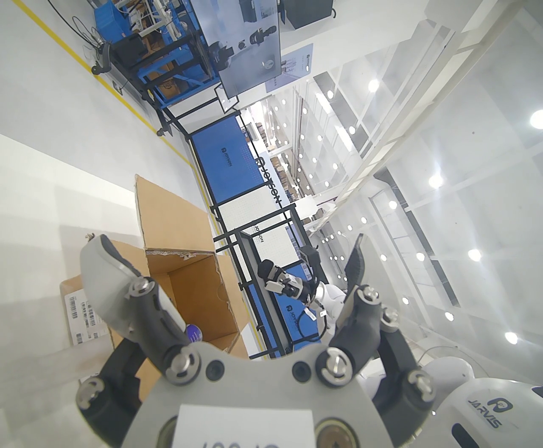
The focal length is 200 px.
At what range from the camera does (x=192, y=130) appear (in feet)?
12.44

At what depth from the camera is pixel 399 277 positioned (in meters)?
5.46

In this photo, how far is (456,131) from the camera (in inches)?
155.94

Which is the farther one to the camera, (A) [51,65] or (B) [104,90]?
(B) [104,90]

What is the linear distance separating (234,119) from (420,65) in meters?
3.96

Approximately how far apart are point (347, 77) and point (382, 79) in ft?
2.40

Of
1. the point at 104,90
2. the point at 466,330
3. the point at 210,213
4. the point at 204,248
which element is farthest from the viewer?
the point at 466,330

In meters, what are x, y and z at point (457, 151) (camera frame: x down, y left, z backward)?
(-1.582, -4.119, -3.940)

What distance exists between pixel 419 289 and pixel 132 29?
772.8 centimetres

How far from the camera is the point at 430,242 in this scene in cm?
451.5

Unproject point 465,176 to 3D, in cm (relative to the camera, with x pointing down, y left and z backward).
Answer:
(-104.9, -423.4, -389.1)

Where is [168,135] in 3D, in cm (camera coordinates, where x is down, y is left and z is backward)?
(-134.2, 133.3, -291.8)

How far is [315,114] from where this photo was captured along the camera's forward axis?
489.4cm

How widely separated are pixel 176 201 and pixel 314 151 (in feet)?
19.24

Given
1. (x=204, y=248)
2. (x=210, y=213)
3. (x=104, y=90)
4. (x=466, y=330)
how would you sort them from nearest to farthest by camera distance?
(x=204, y=248)
(x=104, y=90)
(x=210, y=213)
(x=466, y=330)

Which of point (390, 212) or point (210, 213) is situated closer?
point (210, 213)

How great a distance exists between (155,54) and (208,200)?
204.4cm

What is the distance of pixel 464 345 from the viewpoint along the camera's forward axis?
4306 millimetres

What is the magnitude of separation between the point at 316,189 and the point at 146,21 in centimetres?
496.4

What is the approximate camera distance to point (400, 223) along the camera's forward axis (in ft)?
17.36

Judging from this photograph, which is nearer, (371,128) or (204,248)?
(204,248)

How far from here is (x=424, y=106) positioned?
163.23 inches

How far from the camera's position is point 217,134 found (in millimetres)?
3713
